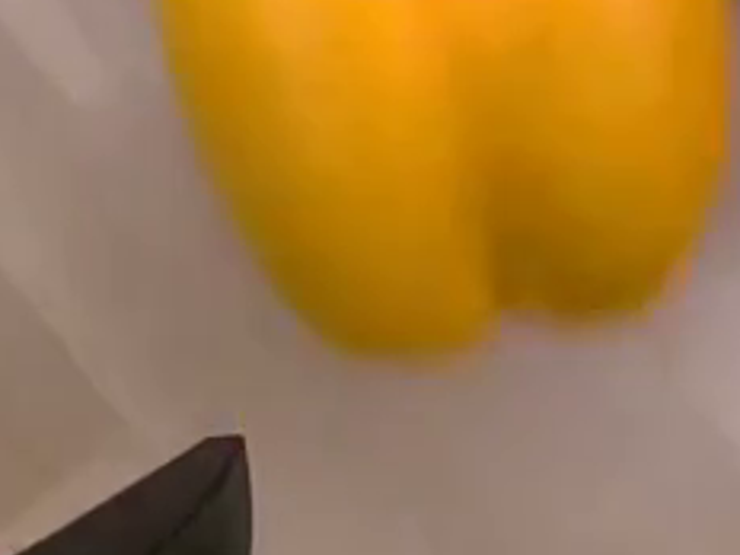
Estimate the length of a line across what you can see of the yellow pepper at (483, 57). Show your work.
Physical span ≈ 6.7 cm
Opposite edges: (185, 107), (726, 17)
Apparent span = sqrt((726 - 185)^2 + (107 - 17)^2) = 548 px
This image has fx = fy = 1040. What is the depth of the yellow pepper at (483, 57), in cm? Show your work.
Distance from the camera = focal length * physical span / apparent span = 1040 * 6.7 / 548 = 12.7 cm
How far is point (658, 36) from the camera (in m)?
0.12
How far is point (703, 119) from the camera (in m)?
0.12
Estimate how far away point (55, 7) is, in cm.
19.1
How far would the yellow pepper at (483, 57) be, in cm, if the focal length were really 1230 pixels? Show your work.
Distance from the camera = focal length * physical span / apparent span = 1230 * 6.7 / 548 = 15.0 cm
